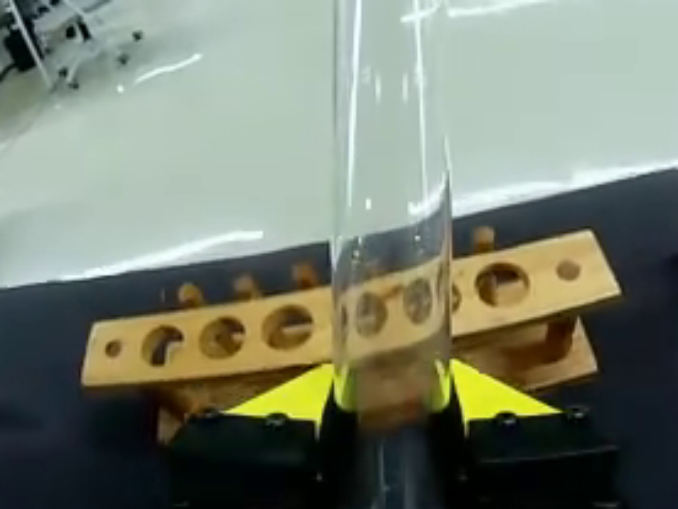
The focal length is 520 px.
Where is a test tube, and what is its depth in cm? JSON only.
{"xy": [394, 158], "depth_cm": 8.4}
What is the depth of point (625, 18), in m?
2.20
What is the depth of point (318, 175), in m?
1.64
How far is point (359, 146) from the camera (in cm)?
8.6
